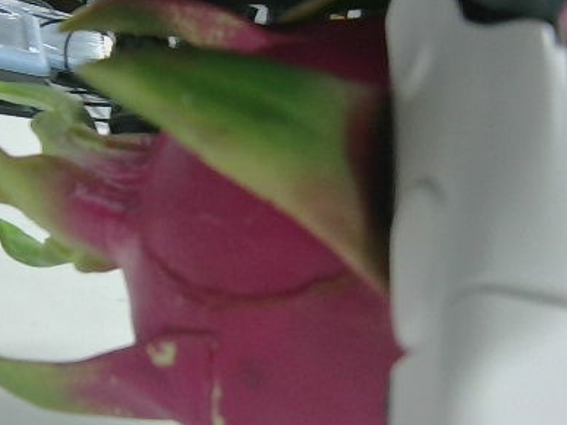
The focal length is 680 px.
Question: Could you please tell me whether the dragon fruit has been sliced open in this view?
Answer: No, no cut or exposed flesh can be seen on the dragon fruit.

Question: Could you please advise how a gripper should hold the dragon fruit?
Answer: Gently, around its rounded body

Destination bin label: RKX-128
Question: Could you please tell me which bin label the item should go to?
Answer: RKX-128

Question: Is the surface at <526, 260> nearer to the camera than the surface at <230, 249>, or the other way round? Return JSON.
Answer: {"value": "surface at <526, 260>"}

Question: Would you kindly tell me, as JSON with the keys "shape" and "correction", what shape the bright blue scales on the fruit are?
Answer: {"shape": "pointed", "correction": "The scales are not bright blue; they are green and pink."}

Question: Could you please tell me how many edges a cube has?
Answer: A cube has twelve edges.

